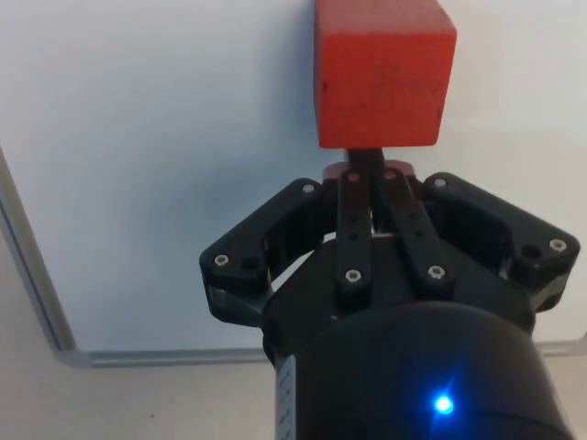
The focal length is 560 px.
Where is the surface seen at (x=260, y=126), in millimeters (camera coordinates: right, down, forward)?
(-18, -53, 286)

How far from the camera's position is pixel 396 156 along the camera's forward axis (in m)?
0.30

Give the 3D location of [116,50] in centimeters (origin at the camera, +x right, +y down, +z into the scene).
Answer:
(-8.2, -8.3, 25.9)

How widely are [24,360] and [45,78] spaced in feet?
0.79

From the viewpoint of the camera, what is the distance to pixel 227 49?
25.9 centimetres

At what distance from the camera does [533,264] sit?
0.15 m

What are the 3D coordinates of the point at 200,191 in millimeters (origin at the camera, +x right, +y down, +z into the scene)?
(-53, -22, 312)

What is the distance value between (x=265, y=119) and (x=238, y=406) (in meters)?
0.27

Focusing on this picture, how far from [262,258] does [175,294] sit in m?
0.22

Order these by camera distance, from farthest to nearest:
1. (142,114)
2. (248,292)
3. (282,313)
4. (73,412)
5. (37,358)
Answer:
(73,412) > (37,358) > (142,114) > (248,292) > (282,313)

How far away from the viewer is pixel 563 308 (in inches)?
15.22

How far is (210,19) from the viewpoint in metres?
0.25

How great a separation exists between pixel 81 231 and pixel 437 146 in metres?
0.21

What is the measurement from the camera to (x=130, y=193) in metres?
0.31

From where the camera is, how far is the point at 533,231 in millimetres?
164

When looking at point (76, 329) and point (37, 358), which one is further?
point (37, 358)

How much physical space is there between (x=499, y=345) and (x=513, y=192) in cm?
22.3

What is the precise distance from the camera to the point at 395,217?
0.539 feet

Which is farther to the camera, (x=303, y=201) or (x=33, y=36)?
(x=33, y=36)

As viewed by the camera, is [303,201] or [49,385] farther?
[49,385]

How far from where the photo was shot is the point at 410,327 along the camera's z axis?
0.12 meters

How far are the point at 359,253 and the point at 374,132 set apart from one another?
0.07 m

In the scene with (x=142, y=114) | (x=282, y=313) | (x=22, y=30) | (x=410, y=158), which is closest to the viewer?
(x=282, y=313)
